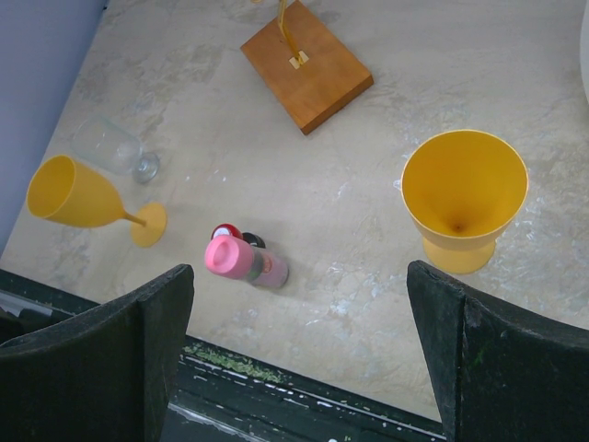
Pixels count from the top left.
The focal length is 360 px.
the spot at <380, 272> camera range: 42 centimetres
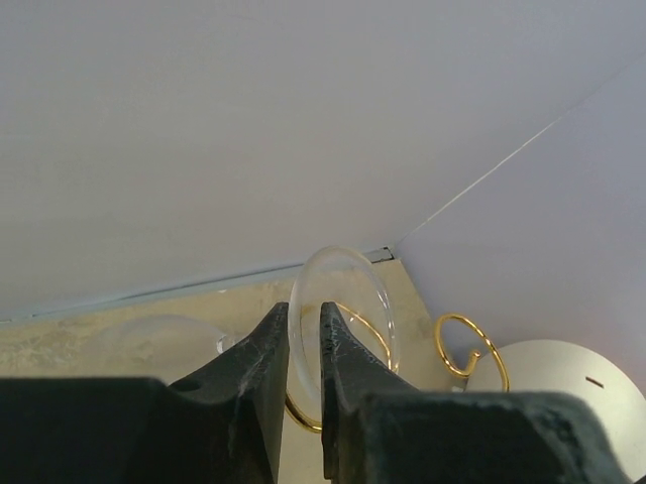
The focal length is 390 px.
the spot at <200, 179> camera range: 35 centimetres
